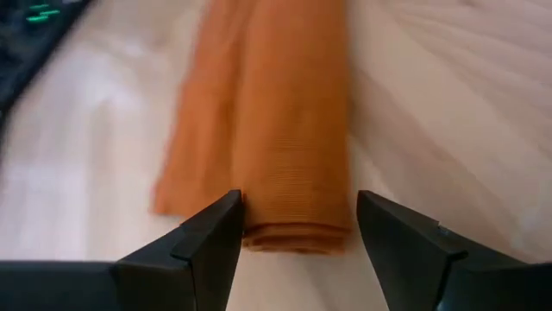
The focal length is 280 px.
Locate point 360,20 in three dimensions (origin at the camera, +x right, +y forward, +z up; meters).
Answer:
(0.044, 0.150, 0.075)

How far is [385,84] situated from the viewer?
13.1 centimetres

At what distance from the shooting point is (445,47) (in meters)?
0.120

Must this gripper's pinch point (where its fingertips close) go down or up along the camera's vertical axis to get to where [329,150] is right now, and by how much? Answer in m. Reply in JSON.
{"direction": "up", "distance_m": 0.023}

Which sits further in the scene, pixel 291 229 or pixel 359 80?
pixel 359 80

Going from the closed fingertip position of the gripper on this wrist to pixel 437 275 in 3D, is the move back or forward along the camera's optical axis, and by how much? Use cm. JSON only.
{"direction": "back", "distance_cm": 4.5}

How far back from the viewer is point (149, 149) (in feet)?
0.765

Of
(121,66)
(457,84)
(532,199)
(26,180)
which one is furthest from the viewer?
(26,180)

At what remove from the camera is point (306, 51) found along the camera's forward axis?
0.137 m

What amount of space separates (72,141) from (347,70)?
0.352 meters

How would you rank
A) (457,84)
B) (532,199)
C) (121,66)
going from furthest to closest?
(121,66) > (457,84) > (532,199)

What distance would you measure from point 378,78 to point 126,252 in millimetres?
208

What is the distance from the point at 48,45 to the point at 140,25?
33.3 centimetres

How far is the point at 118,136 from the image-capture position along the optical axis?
27.4 centimetres

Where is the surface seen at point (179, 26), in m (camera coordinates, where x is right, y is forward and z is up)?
(-0.097, 0.273, 0.130)

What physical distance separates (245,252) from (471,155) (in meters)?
0.112

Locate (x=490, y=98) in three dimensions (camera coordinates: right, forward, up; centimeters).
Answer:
(8.0, 10.5, 2.3)

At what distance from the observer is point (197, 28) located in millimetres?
248

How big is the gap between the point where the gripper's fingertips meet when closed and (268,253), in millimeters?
43

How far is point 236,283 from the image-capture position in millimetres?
144

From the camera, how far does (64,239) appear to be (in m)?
0.273

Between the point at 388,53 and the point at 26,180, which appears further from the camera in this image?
the point at 26,180

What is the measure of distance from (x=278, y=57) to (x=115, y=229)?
192 millimetres

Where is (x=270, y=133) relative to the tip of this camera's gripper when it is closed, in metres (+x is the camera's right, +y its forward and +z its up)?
(-0.014, 0.013, 0.030)

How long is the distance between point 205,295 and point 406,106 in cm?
10.7

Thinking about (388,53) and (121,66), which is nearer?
(388,53)

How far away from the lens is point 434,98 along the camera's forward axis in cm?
11.6
